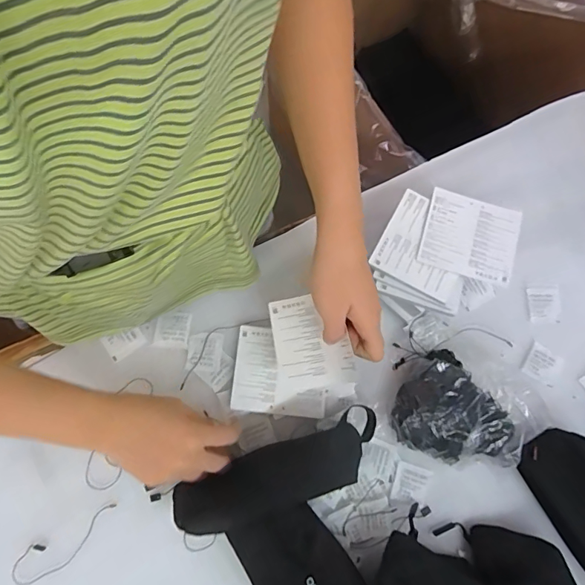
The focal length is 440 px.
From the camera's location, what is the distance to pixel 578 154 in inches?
22.91

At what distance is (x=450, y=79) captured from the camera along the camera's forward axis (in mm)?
1233

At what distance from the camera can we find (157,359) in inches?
19.94

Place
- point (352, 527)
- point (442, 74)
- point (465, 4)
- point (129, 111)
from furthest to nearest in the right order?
point (442, 74) → point (465, 4) → point (352, 527) → point (129, 111)

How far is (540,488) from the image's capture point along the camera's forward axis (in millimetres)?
465

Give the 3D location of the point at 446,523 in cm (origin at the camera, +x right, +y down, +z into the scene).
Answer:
(16.2, 24.2, 46.6)

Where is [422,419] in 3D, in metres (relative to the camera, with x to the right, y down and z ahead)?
(0.133, 0.130, 0.454)

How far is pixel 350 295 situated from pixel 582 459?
12.40 inches

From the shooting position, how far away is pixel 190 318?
0.499 m

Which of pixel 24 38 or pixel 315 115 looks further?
pixel 315 115

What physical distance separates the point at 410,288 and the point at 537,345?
18.6cm

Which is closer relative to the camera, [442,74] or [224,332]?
[224,332]

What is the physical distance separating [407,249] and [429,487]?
255 millimetres

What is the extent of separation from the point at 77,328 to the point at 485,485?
457 millimetres

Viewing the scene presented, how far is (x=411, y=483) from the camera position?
47.0cm

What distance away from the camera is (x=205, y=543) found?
45.3 centimetres

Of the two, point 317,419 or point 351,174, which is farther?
point 317,419

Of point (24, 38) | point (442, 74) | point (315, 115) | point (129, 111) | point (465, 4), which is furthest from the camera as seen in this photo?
point (442, 74)

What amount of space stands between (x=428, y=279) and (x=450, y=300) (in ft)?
0.104

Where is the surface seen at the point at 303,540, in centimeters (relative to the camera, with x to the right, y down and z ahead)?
(1.0, 24.0, 43.1)

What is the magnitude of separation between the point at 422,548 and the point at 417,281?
254 mm

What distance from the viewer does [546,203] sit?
57.5 cm

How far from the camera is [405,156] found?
76.8cm
